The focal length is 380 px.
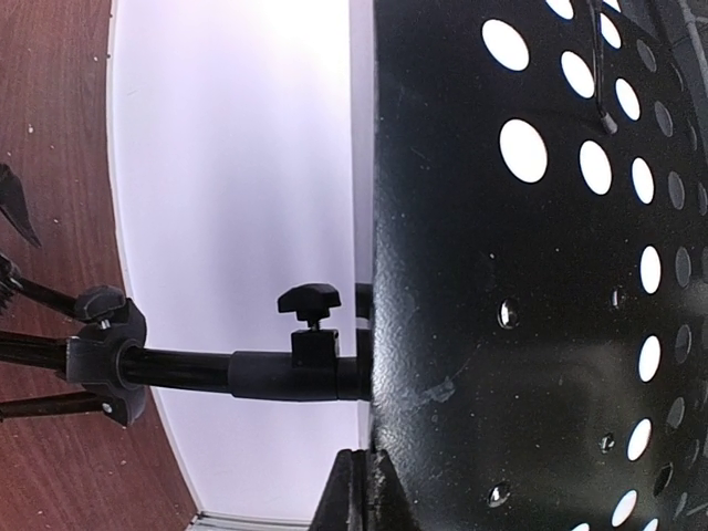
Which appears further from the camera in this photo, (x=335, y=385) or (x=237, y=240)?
(x=237, y=240)

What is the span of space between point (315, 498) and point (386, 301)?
697 millimetres

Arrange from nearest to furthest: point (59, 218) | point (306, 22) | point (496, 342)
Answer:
point (496, 342), point (59, 218), point (306, 22)

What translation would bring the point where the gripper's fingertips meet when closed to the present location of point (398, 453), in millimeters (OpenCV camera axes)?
(9, -3, 0)

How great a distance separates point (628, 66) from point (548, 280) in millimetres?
125

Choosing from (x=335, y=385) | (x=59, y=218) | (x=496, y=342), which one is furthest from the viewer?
(x=59, y=218)

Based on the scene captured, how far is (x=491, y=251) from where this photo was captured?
0.102 meters

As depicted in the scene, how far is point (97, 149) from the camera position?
1.670 feet

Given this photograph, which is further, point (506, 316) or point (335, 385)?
point (335, 385)

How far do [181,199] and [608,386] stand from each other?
0.614m

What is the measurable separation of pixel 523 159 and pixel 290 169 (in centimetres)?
48.5

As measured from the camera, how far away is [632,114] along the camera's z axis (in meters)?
0.128

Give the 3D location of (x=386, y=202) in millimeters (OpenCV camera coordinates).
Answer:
(7, -15, 94)

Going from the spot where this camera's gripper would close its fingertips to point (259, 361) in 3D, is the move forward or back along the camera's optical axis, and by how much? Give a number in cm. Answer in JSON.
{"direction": "forward", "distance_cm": 6.3}

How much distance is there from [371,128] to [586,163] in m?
0.083

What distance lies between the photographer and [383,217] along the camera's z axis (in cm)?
9.4

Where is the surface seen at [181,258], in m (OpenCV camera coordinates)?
(-0.296, -0.008, 0.579)

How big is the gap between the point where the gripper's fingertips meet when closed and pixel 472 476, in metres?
0.035

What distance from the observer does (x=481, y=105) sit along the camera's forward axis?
10.5 centimetres

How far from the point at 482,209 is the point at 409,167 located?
0.025 meters

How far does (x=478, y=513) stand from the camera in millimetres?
99

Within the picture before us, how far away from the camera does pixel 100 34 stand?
0.485 m

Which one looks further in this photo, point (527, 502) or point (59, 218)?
point (59, 218)

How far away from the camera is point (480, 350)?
0.100m

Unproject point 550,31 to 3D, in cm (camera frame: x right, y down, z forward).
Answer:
(7.6, -9.3, 11.7)

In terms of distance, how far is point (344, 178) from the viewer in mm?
551

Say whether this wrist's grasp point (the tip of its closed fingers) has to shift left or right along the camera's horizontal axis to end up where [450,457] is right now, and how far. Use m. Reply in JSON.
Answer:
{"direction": "right", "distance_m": 0.025}
